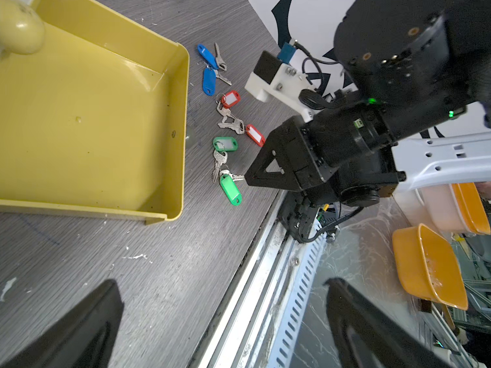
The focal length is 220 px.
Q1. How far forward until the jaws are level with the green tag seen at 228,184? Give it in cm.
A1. 21.8 centimetres

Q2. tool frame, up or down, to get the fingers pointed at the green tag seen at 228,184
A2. down

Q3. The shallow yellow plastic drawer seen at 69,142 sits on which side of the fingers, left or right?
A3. left

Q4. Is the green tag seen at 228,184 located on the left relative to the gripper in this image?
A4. no

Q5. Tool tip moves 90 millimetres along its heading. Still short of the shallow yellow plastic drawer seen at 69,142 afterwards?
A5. yes

